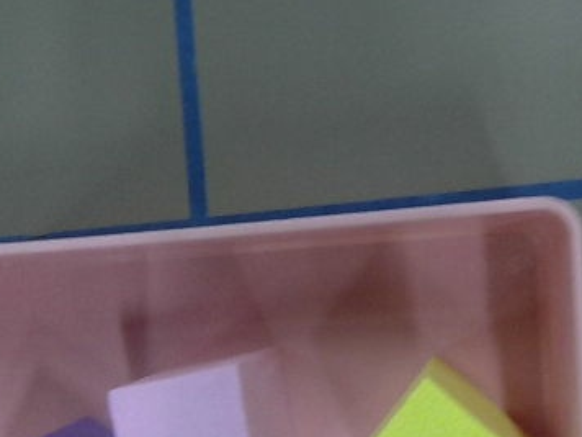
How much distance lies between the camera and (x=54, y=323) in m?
0.430

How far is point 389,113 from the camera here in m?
0.388

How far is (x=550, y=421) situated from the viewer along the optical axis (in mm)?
358

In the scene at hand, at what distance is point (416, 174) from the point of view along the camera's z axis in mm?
384

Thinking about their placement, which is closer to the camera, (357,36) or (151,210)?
(357,36)

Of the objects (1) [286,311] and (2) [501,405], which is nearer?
(2) [501,405]

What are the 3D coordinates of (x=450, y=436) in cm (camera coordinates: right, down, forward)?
(6.7, 9.2, 31.4)

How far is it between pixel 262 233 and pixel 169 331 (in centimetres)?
13.8

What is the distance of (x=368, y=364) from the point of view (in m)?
0.385

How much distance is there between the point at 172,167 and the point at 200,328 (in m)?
0.088

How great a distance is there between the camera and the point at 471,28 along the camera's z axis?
1.238 feet

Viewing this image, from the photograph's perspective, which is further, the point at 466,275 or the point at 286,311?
the point at 286,311

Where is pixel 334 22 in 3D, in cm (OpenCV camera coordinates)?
(2.3, -10.4, 39.6)

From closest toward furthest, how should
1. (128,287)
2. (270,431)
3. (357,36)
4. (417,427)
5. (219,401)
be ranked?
1. (417,427)
2. (219,401)
3. (270,431)
4. (357,36)
5. (128,287)

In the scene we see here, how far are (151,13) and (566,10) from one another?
0.729ft

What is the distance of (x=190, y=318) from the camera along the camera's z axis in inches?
16.15

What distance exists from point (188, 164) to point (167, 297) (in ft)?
0.237

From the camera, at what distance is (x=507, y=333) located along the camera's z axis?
36.7 centimetres

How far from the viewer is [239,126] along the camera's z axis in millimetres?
409

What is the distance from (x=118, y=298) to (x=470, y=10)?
0.792ft

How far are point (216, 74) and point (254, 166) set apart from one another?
0.054 meters

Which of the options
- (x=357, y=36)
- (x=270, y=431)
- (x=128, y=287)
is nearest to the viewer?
(x=270, y=431)

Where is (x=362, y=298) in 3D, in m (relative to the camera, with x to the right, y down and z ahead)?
(0.037, 0.041, 0.386)
